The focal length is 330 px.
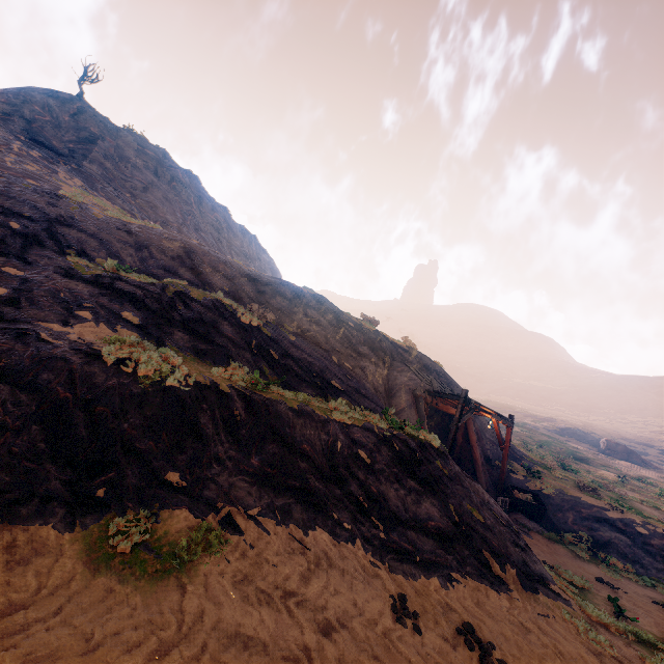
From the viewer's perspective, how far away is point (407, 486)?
25.7ft

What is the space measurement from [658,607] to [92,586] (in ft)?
49.9

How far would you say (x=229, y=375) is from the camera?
7.74 m

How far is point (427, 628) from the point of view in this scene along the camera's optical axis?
4.73m

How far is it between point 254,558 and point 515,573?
582 centimetres

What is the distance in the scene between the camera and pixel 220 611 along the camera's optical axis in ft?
12.1

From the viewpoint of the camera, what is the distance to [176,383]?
248 inches

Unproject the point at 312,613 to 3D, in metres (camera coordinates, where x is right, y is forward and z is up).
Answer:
(-0.24, 4.12, -3.50)

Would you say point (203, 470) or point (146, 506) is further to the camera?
point (203, 470)

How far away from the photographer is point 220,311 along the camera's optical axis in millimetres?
10953

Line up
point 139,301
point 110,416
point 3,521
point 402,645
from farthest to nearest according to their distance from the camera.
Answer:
point 139,301, point 110,416, point 402,645, point 3,521

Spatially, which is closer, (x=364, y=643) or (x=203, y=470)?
(x=364, y=643)

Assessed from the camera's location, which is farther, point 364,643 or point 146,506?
point 146,506

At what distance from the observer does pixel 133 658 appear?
2.86 metres

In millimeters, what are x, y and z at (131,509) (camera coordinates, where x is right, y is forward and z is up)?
(-2747, 4543, -2435)

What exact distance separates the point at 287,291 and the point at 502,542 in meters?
12.7

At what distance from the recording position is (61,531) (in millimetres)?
3885

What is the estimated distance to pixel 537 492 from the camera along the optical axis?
57.0ft

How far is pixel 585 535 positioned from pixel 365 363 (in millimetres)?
12406

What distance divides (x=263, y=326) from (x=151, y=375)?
621 cm

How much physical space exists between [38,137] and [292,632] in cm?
3356

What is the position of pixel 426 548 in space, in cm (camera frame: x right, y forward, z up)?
(191, 667, -434)

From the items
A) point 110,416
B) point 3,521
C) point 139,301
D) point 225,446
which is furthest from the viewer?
point 139,301
